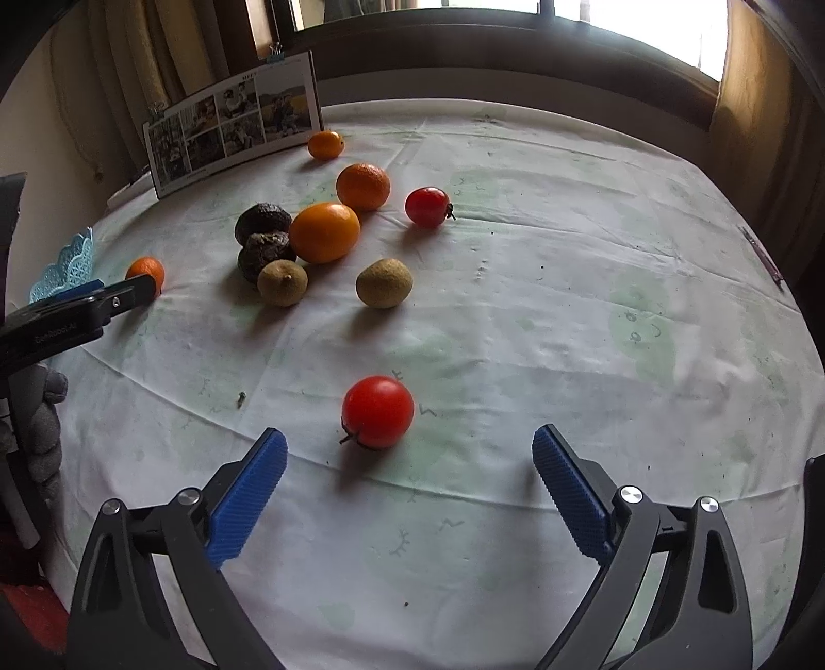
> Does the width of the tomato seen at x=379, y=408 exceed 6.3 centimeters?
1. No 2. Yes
1
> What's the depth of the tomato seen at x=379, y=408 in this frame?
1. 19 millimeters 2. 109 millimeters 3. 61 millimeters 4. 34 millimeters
2
